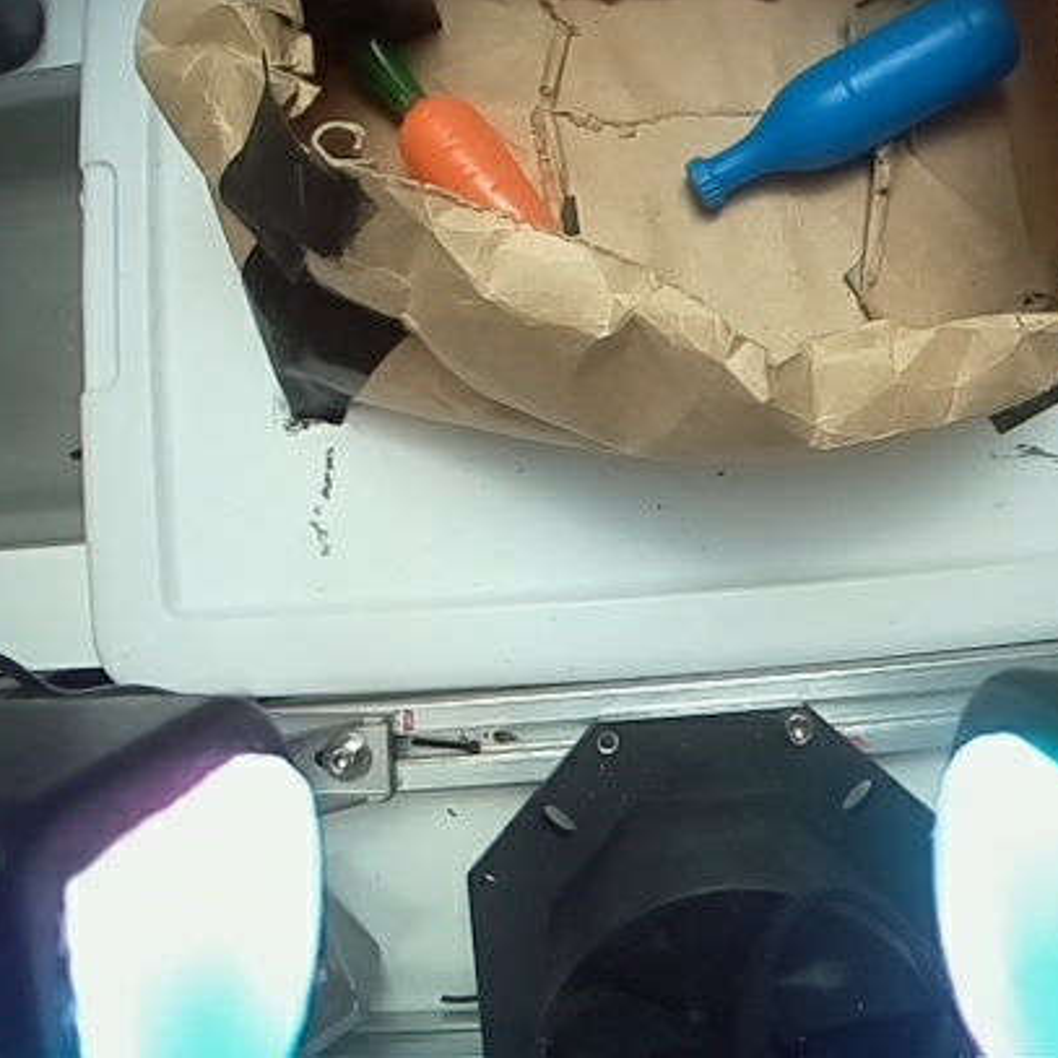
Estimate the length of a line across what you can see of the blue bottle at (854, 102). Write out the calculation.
Actual size ≈ 10.9 cm
Endpoints: (694, 194), (1010, 14)
Apparent size = √((1010 - 694)² + (194 - 14)²) = 364 px
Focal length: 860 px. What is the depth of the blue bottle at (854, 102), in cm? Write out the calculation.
Distance = focal length · actual size / apparent size = 860 · 10.9 / 364 = 25.8 cm
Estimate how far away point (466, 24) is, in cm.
29.6
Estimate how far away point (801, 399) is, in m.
0.172
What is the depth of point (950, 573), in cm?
27.0
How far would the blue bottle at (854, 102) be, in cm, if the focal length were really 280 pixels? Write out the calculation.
Distance = focal length · actual size / apparent size = 280 · 10.9 / 364 = 8.4 cm
